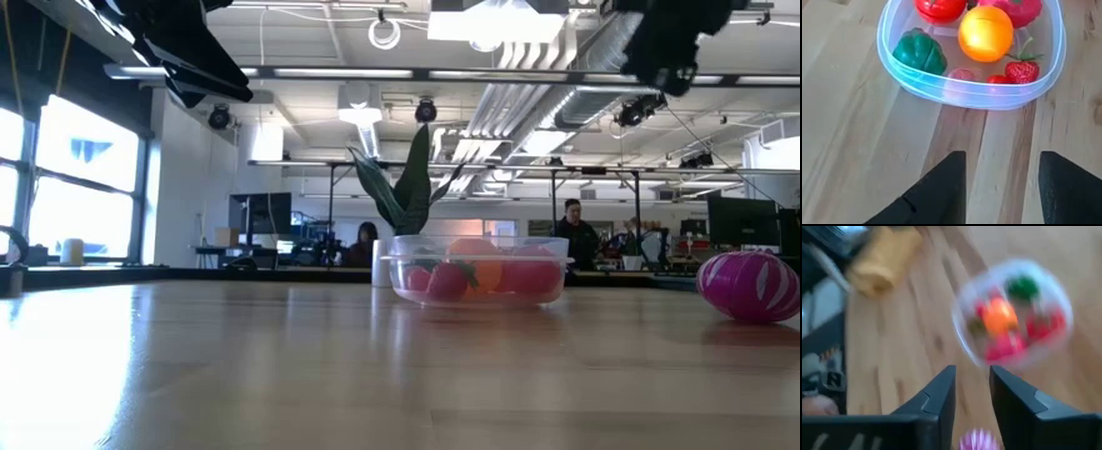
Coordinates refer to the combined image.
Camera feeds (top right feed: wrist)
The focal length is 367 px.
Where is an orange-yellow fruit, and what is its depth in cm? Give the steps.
Pixel: (987, 33)
Endpoints: (985, 6), (985, 62)
Size in the image = 62 − 6 = 56 px
Real size ≈ 5.2 cm
Depth = focal length × real size / size in the image = 367 × 5.2 / 56 = 34.1 cm
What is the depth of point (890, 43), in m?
0.34
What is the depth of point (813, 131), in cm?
30.6
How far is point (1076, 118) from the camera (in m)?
0.34
